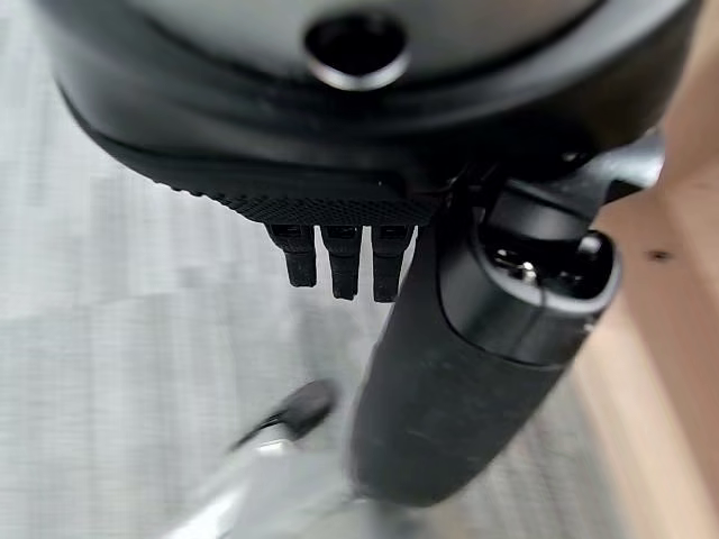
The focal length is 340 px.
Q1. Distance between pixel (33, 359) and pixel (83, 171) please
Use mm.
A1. 345 millimetres or so.

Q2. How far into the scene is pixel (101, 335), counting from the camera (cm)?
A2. Depth: 56.5 centimetres.

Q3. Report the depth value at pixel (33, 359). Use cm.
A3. 53.9 centimetres or so.

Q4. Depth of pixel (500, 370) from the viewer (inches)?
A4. Roughly 2.7 inches from the viewpoint.

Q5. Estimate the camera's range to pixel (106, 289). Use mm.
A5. Close to 587 millimetres.

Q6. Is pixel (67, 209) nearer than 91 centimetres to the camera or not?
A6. Yep.

